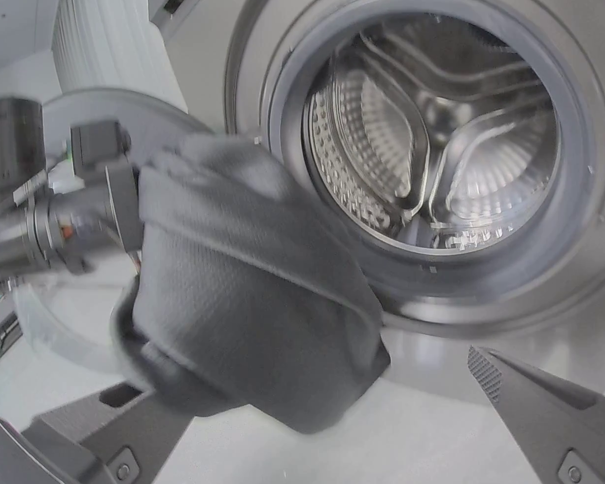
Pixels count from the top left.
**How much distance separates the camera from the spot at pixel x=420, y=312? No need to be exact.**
0.31 metres

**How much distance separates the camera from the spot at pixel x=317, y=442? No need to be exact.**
0.45 metres

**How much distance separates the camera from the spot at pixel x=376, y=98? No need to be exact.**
0.45 metres

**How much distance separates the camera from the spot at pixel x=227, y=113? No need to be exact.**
0.30 metres

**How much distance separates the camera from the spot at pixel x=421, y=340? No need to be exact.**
0.34 metres

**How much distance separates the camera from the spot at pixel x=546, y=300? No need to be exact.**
0.19 metres

